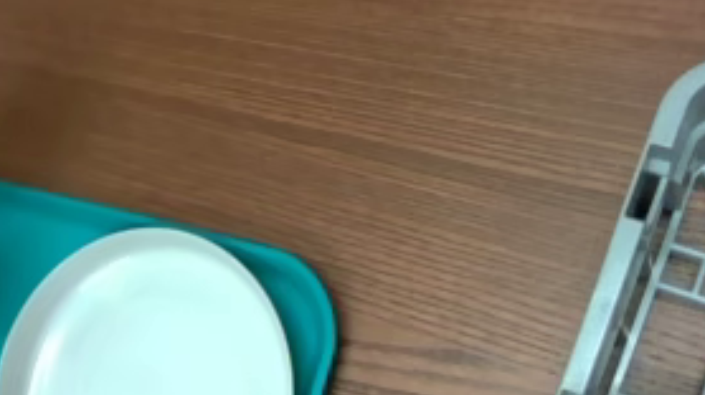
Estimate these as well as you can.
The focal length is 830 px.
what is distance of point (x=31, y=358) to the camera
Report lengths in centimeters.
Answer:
about 46.9 cm
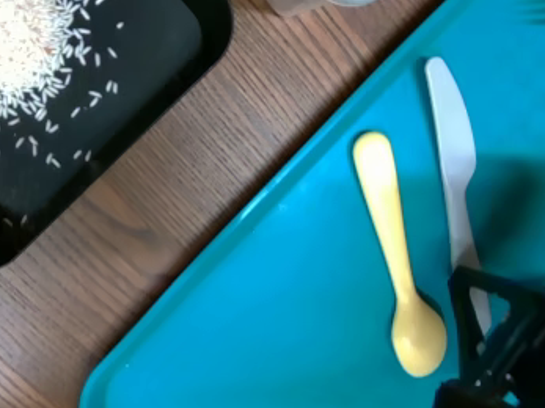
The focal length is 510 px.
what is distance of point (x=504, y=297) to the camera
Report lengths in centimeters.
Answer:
about 27.2 cm
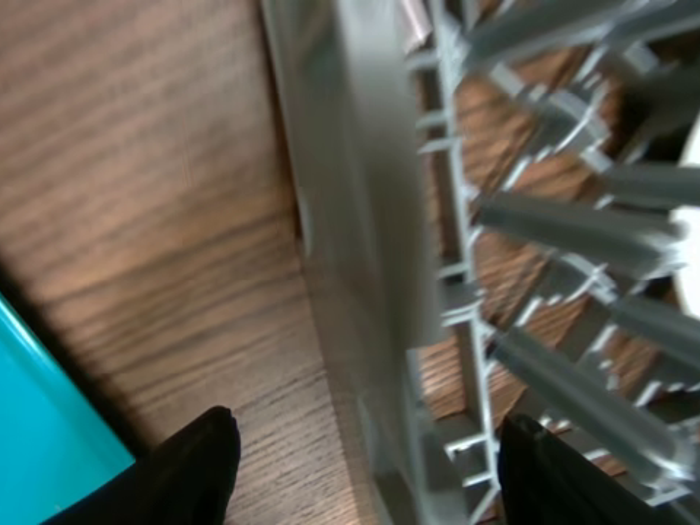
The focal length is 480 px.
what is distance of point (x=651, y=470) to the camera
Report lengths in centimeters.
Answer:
about 10.7 cm
